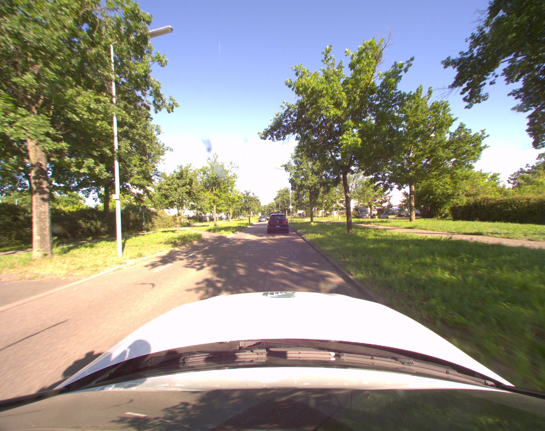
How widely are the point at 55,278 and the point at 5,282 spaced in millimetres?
1027

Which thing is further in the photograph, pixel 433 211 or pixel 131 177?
pixel 433 211

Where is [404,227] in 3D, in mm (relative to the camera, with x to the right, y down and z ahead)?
(9323, 923, 14820)

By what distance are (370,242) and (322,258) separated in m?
2.52

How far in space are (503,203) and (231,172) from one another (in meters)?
26.7

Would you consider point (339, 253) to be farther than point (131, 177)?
No

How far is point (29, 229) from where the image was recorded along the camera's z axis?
12831 millimetres

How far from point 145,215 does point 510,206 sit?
119 feet

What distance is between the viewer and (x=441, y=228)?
1186cm

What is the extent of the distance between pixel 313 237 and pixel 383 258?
20.2 ft

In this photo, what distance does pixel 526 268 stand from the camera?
13.3 ft

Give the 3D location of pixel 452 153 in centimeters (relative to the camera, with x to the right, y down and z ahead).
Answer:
(1224, -414, 1416)

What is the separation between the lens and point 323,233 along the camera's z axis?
13.1 m

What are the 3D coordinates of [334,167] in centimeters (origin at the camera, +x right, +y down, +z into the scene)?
(382, -304, 1333)

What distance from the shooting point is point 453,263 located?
4.65 meters

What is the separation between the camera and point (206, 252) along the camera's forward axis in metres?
9.10

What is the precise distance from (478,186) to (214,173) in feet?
94.9

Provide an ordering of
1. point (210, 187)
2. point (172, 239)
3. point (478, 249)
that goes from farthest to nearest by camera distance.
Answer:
1. point (210, 187)
2. point (172, 239)
3. point (478, 249)

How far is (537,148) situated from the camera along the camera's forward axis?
926 centimetres

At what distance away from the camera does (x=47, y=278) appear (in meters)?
5.86

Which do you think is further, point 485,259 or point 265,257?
point 265,257

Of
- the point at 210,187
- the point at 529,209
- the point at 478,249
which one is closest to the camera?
the point at 478,249

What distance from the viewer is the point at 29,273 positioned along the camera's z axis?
610 cm
